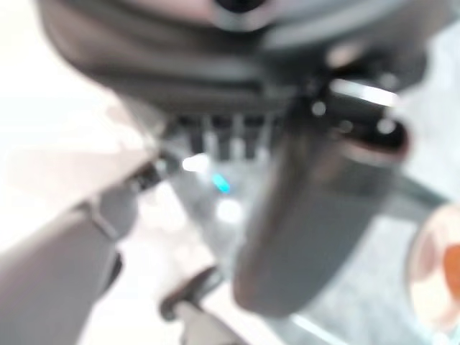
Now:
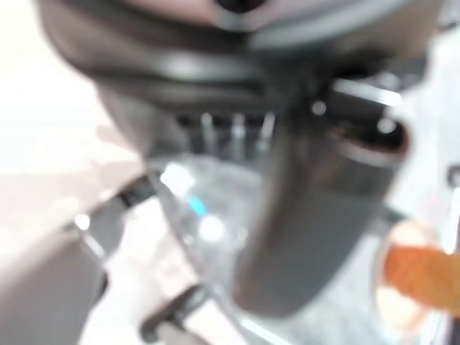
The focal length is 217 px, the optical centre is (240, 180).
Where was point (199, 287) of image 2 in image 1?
[215, 268]
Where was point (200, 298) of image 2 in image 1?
[217, 280]
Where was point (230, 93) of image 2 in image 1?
on the gripper
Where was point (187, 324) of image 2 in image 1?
[204, 304]
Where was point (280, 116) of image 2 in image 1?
on the gripper
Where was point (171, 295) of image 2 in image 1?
[189, 275]
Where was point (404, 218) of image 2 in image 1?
[445, 201]
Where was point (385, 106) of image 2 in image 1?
on the gripper
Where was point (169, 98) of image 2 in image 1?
on the gripper
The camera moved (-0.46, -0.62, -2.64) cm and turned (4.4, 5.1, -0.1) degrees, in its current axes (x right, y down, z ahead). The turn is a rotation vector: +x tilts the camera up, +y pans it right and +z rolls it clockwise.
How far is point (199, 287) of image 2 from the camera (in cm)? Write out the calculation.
Same point in image 1: (215, 268)
Lens distortion: small
Corrected for the turn = (215, 268) rotated by (-4.4, -5.1, 0.1) degrees = (194, 290)
Parallax in x = 194 - 199 = -5 px, too small to triangulate
Estimated depth ≈ 54.9 cm
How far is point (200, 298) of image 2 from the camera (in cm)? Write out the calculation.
Same point in image 1: (217, 280)
Lens distortion: small
Corrected for the turn = (217, 280) rotated by (-4.4, -5.1, 0.1) degrees = (196, 303)
Parallax in y = 303 - 298 = 5 px, too small to triangulate
Estimated depth ≈ 54.2 cm
